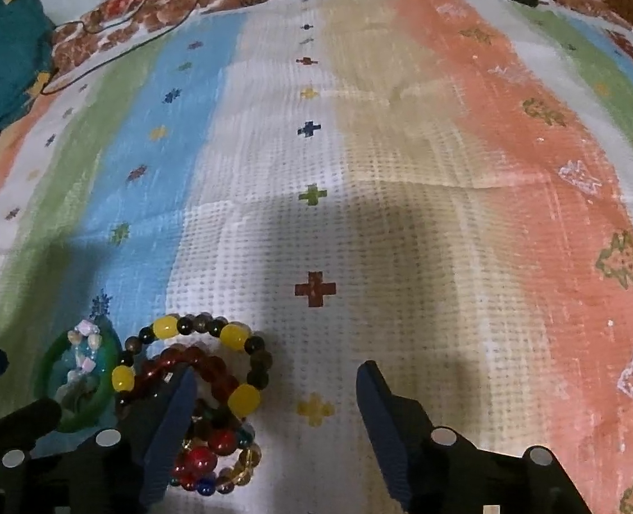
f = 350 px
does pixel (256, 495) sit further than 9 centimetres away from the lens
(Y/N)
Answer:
Y.
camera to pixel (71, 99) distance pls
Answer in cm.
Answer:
Approx. 37.7 centimetres.
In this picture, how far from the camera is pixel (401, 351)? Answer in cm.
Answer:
Approx. 14.8 centimetres.
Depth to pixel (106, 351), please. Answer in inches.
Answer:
Approx. 6.4 inches.
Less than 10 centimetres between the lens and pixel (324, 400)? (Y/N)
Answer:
N.
